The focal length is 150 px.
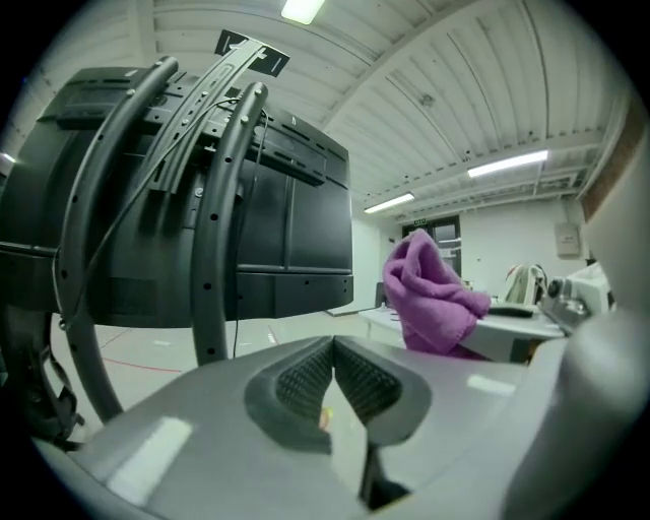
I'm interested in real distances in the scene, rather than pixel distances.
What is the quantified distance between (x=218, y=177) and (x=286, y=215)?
0.698ft

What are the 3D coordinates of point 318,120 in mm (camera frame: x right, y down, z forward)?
(-119, -1588, 1408)

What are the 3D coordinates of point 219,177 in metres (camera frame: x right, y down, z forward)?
(-0.156, -0.117, 0.178)

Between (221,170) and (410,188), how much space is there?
3.16 m

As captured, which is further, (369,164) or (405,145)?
(369,164)

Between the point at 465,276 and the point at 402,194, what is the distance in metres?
2.47

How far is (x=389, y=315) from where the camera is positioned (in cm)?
113.5

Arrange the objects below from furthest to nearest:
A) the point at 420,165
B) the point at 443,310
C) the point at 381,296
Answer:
the point at 420,165, the point at 381,296, the point at 443,310

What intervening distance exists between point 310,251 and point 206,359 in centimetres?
33.4

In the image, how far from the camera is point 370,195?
318.6 cm

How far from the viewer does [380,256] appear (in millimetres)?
3775

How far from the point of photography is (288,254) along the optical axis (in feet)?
1.25

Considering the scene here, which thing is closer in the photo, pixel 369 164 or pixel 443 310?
pixel 443 310

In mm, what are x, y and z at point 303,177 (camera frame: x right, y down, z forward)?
(-61, -194, 339)

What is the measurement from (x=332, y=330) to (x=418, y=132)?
10.325 ft

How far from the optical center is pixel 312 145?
1.118 ft

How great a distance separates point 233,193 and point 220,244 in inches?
3.10

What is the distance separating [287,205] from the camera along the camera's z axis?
1.275 ft

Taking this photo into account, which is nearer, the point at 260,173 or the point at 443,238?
the point at 260,173

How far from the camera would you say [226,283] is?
27.2 cm

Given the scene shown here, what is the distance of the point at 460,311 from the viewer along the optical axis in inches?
3.71

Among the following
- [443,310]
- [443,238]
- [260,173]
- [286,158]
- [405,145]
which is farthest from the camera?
[443,238]

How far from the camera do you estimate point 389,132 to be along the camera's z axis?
1519 millimetres
